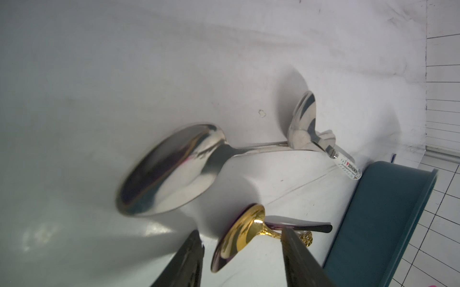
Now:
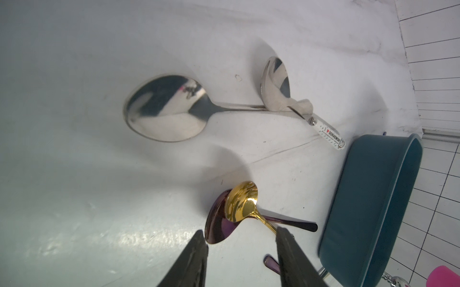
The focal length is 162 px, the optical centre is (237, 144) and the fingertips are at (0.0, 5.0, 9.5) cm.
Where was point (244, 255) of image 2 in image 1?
out of view
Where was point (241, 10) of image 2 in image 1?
[274, 33]
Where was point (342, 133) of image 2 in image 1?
[358, 159]
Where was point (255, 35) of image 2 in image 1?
[286, 62]
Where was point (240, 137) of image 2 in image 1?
[257, 179]
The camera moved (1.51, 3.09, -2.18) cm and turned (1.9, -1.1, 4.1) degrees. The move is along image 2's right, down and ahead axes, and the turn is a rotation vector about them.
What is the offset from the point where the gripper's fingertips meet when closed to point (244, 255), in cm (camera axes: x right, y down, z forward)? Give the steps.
Same point in image 1: out of view, so can't triangulate
Estimated depth: about 17.0 cm
Right of the camera: about 0.7 cm
Down from the camera: about 11.0 cm
Offset = (right, down, depth) - fingertips = (0.7, 11.0, 17.0) - (0.0, 5.0, 9.5) = (0.7, 6.0, 7.5) cm
If I closed now, would that point be between the fingertips? no
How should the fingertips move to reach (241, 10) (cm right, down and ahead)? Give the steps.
Same point in image 1: (274, 33)
Lens distortion: small
With the camera's turn undone = (274, 33) rotated by (-1.9, 1.1, -4.1) degrees = (269, 38)
Shift in x = 269 - 241 = 28 px
Pixels from centre = 269 - 237 = 32 px
Depth = (focal length * move right - pixels from centre * move ahead) / shift = (162 * 1.51 - 32 * (-2.18)) / 28 = (244.62 - (-69.76)) / 28 = 314.38 / 28 = 11.2 cm
Right of the camera: about 0.2 cm
Down from the camera: about -8.7 cm
Offset = (right, down, depth) - fingertips = (0.2, -8.7, 11.2) - (0.0, 5.0, 9.5) = (0.2, -13.7, 1.7) cm
If I closed now, would that point be between the fingertips? no
